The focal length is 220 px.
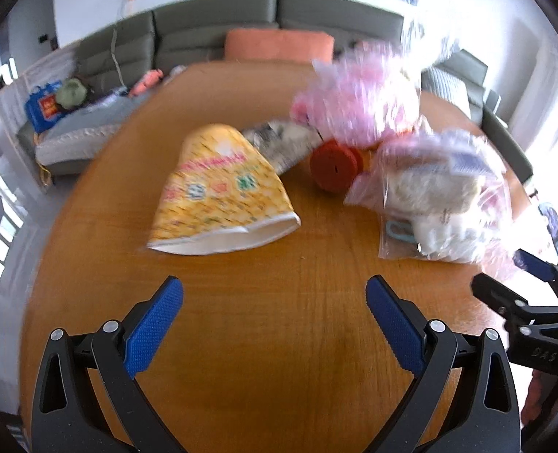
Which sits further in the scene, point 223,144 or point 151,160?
point 151,160

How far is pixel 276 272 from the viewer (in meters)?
0.146

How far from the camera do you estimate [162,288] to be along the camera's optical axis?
0.301 feet

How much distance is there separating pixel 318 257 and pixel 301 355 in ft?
0.221

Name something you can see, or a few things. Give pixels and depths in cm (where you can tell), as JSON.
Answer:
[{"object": "orange cushion", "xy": [278, 47], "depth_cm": 82.9}, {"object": "grey-green sofa", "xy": [216, 28]}, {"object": "pink bag", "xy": [354, 102], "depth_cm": 15.2}, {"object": "round wooden table", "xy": [274, 353], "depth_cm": 11.6}, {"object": "flattened yellow cup", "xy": [220, 196], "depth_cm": 15.3}, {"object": "orange lid", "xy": [332, 168], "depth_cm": 17.1}]

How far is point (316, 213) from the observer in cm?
17.5

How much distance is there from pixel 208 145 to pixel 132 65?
148.7 cm

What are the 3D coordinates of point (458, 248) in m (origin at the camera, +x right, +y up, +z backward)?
(0.145, -0.018, -0.138)

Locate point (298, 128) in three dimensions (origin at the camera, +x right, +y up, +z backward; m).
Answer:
(0.019, 0.092, -0.197)

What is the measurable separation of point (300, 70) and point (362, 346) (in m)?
0.481

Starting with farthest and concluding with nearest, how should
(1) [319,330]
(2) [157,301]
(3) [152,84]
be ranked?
(3) [152,84], (1) [319,330], (2) [157,301]

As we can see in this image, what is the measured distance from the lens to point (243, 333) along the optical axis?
12.1 cm

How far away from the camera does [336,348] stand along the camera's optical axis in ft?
0.390

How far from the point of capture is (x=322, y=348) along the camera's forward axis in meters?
0.119

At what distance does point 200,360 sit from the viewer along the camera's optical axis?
0.358ft

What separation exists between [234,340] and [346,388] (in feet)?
0.244

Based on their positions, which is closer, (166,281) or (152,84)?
(166,281)

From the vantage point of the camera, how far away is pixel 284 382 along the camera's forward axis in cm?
10.6
